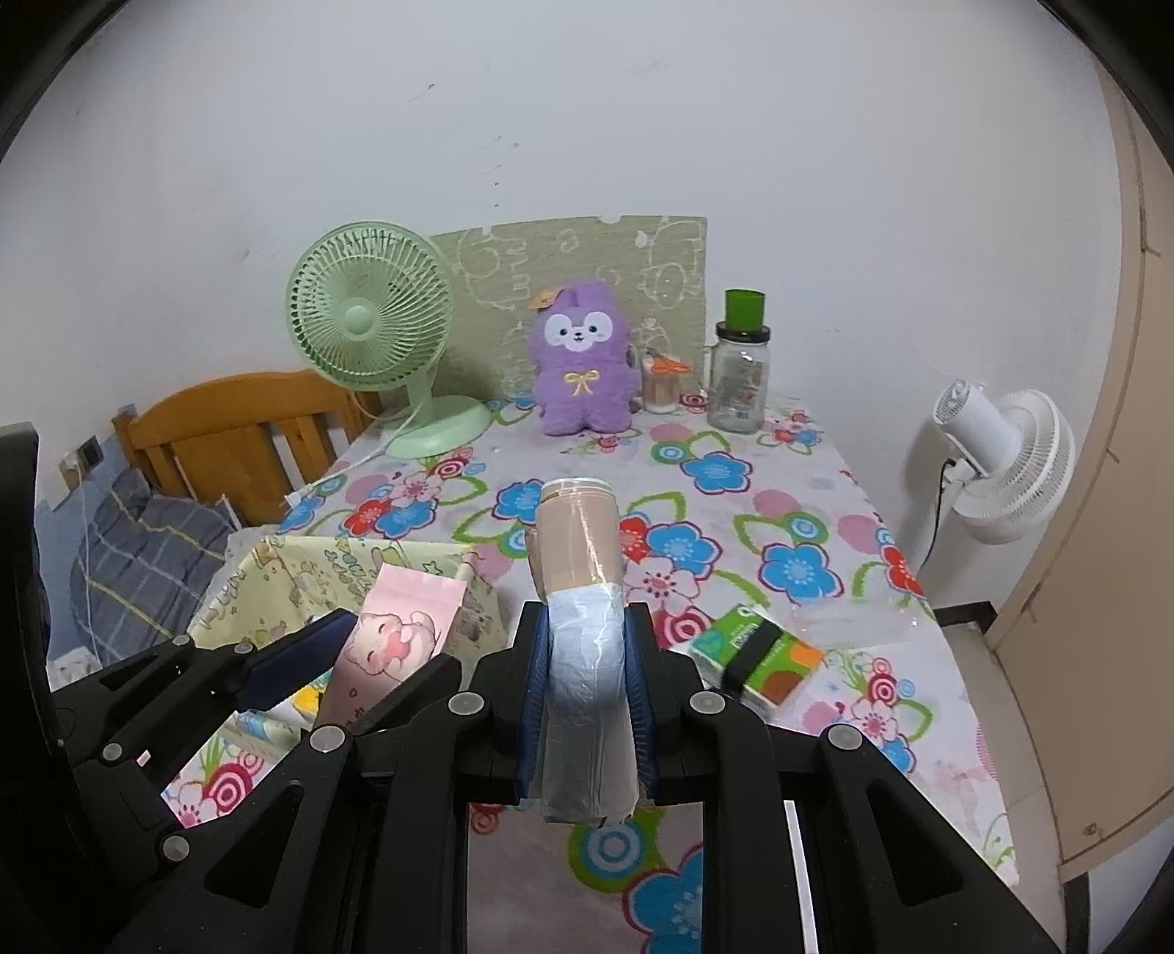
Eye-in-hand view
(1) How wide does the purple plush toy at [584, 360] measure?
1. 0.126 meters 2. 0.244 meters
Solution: 1
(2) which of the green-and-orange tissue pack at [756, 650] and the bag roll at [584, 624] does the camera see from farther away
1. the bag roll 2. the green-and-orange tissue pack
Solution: 2
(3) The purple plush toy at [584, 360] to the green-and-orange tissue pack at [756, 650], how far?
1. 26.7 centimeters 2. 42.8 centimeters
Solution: 2
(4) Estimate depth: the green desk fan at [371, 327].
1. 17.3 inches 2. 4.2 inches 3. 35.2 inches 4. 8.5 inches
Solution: 1
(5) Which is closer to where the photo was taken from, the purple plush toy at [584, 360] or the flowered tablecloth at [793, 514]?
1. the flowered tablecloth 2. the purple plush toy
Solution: 1
